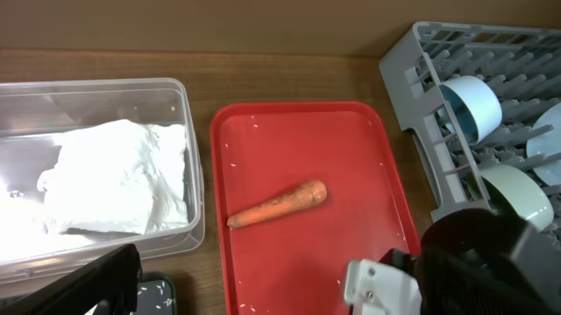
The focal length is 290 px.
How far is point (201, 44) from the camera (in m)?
0.471
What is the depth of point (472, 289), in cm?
6.9
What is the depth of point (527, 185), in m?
0.371
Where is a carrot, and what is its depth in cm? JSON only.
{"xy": [308, 195], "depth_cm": 39.7}
